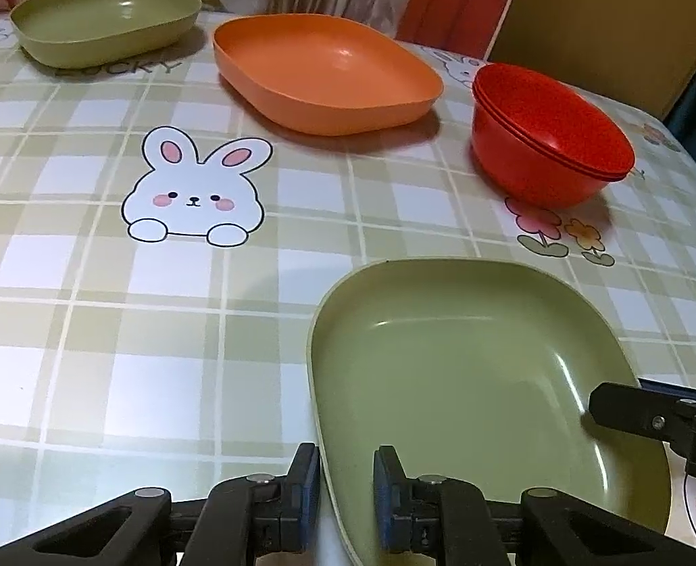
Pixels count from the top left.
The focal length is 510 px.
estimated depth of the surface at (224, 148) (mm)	260
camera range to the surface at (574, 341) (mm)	209
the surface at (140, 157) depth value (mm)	241
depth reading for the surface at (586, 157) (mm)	307
